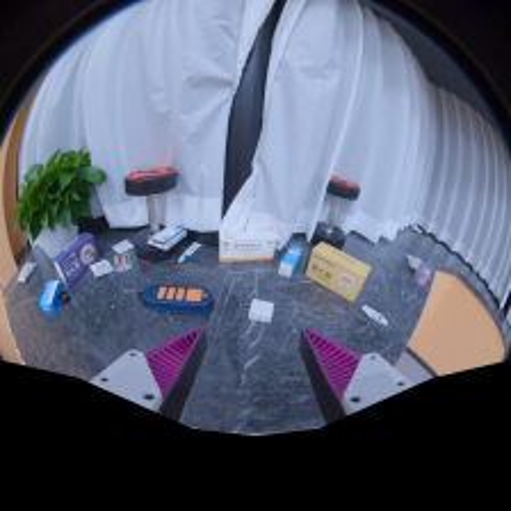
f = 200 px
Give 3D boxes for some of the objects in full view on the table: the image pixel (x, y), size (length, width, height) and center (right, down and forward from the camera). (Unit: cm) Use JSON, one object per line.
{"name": "small white box", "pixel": [261, 311], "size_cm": [4.9, 4.1, 2.3], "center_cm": [1.4, 13.1, 45.3]}

